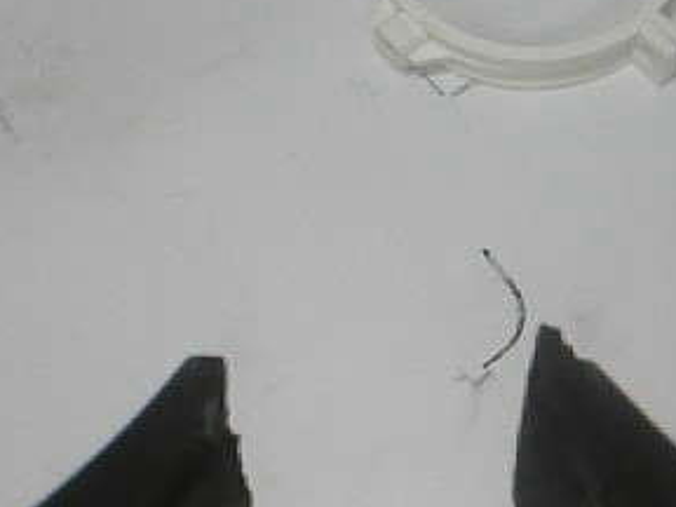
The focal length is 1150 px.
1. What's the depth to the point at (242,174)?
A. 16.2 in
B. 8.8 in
A.
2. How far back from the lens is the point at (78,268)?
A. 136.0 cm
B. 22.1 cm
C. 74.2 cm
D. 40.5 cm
D.
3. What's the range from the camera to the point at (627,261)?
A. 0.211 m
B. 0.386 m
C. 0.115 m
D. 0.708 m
B.
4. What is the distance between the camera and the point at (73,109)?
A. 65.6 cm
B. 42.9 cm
B.
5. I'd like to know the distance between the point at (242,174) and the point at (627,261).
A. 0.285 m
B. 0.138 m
B.
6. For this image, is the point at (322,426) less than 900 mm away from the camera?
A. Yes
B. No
A.
